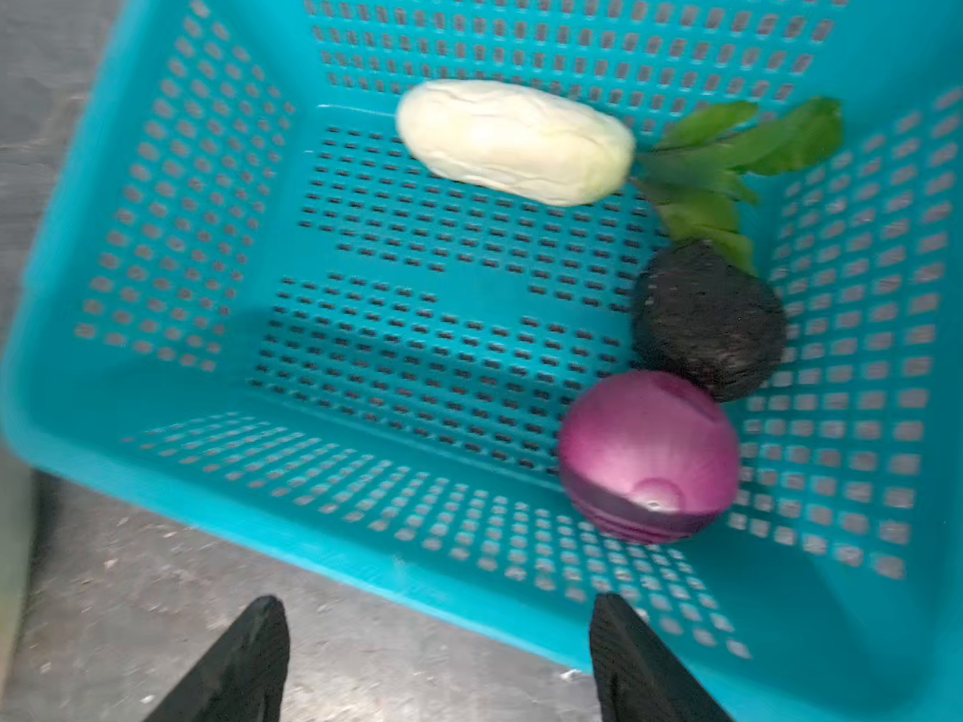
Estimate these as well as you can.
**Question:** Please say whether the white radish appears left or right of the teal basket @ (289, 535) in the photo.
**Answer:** right

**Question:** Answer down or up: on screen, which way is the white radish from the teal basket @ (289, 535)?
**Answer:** up

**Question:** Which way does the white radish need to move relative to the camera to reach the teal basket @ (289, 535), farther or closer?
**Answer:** closer

